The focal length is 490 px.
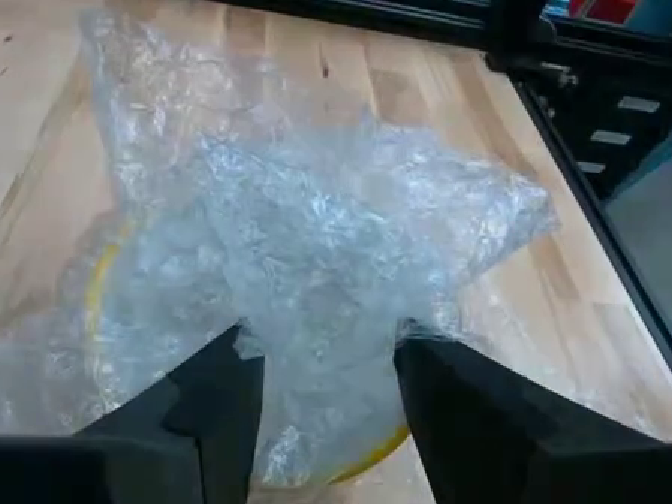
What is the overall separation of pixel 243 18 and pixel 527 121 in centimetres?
23.1

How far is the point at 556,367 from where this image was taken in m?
0.243

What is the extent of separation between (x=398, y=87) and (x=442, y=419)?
31.9 centimetres

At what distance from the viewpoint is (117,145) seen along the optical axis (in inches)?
10.01

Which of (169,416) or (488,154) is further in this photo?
(488,154)

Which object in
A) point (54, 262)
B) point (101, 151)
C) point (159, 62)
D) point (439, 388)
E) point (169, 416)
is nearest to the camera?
point (169, 416)

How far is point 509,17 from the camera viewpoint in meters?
0.435

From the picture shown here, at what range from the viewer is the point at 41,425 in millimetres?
162

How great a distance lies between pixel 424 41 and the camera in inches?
16.54

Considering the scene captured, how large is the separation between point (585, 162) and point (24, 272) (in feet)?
1.854

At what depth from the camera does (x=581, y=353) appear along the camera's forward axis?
253 millimetres

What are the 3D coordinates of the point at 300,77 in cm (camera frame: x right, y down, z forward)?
(-2.6, -12.3, 34.2)

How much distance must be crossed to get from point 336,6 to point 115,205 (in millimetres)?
266

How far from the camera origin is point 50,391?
169 millimetres

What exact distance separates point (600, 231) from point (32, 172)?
33.1 cm

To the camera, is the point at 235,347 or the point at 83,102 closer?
the point at 235,347

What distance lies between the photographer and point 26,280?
0.646ft

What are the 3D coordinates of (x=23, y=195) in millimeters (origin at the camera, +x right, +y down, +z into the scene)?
(-152, -28, 221)

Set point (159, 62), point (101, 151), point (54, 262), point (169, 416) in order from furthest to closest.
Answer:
point (159, 62)
point (101, 151)
point (54, 262)
point (169, 416)

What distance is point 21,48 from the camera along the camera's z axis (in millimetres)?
284

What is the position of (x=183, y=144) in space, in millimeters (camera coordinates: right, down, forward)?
(-87, -61, 270)

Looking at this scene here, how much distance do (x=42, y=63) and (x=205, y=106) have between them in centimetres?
10.3
